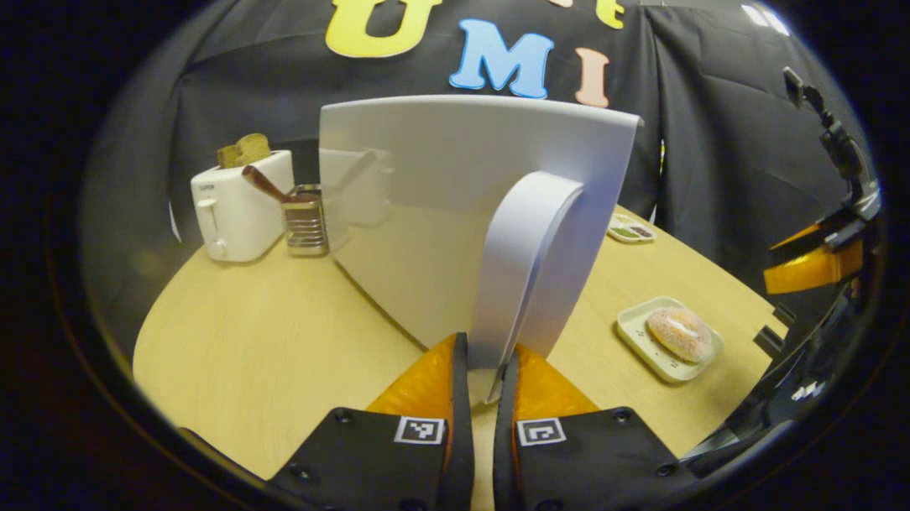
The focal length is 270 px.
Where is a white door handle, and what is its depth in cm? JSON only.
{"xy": [525, 262], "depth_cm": 8.9}
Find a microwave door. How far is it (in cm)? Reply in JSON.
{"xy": [450, 179], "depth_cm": 14.1}
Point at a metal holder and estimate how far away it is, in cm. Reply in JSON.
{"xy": [307, 219], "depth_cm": 35.5}
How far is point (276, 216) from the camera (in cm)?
39.7
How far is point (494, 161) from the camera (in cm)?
11.9
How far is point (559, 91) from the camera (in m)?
0.851
